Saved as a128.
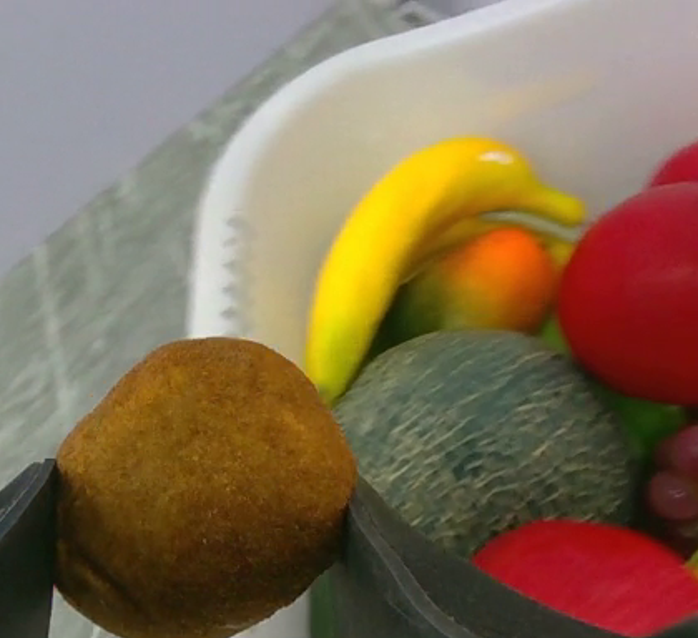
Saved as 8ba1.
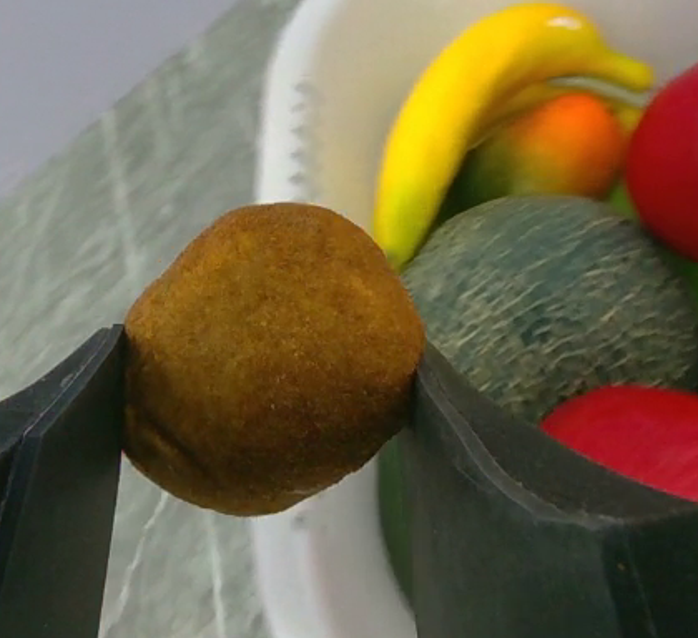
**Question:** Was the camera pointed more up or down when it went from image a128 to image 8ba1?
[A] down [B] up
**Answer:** [A]

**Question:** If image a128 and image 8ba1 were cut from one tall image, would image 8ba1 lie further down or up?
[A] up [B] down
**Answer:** [B]

